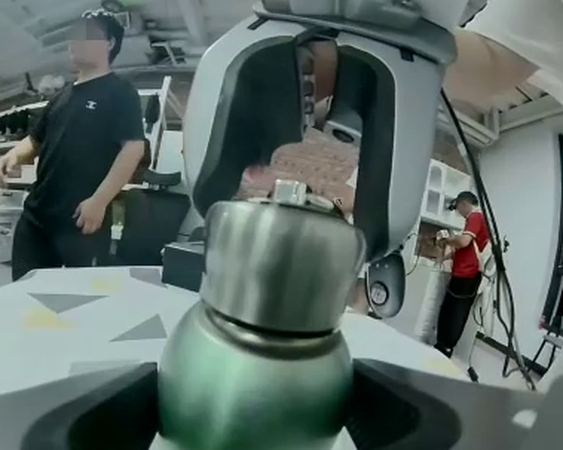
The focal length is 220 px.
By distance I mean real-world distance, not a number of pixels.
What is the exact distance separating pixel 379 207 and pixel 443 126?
3.620 m

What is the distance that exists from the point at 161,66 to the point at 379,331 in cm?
310.8

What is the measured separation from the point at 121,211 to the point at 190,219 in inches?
31.72

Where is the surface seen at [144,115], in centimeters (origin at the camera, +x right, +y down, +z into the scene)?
(-113.4, -98.3, 164.8)

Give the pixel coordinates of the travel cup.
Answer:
(257,377)

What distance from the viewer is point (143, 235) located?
148.3 cm

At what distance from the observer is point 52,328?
0.138 metres

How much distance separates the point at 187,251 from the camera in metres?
0.352

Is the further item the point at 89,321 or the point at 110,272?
the point at 110,272

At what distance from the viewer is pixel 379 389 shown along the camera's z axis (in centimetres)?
7.0

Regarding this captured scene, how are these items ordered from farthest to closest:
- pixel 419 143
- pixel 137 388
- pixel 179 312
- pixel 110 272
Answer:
pixel 110 272
pixel 179 312
pixel 419 143
pixel 137 388

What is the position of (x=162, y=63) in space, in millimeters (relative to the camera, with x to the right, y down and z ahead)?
(-1295, -1926, 2127)

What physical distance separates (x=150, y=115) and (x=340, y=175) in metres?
1.993

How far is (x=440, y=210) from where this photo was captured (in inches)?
96.07

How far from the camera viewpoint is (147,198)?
1.548 meters

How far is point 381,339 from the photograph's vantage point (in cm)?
29.9

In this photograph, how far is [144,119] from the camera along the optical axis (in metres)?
1.649

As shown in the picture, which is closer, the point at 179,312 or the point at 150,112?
the point at 179,312
